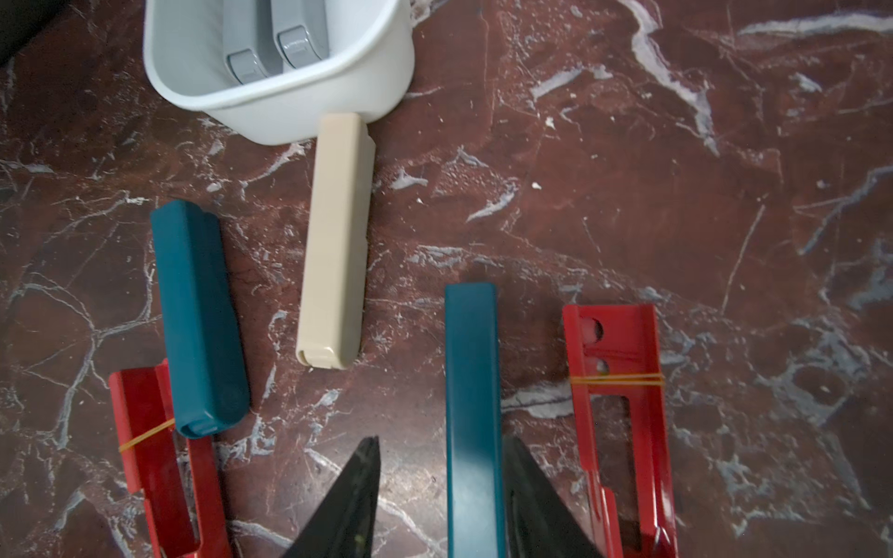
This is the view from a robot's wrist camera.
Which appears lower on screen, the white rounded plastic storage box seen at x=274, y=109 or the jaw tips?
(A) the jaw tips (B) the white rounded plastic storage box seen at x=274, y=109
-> (A)
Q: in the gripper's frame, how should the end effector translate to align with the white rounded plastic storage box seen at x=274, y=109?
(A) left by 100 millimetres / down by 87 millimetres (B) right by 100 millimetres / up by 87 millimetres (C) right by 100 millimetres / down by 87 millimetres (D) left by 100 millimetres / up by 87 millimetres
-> (D)
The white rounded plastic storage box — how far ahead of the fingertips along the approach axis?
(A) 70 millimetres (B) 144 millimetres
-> (B)
